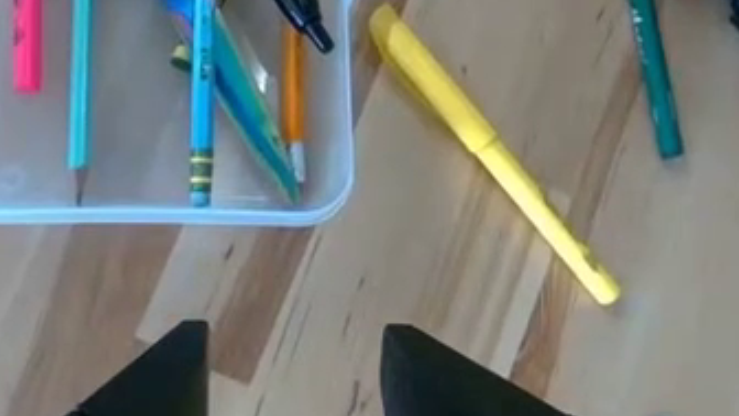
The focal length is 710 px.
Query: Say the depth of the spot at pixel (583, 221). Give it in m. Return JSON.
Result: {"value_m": 0.288}
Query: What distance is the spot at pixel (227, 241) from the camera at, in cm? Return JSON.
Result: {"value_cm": 25.1}
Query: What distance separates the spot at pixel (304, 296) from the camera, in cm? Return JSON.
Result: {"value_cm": 25.5}
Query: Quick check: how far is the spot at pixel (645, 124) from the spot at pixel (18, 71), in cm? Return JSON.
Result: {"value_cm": 23.7}
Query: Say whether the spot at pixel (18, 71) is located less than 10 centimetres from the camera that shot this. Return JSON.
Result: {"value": false}
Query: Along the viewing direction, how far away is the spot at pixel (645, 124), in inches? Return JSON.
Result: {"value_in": 11.9}
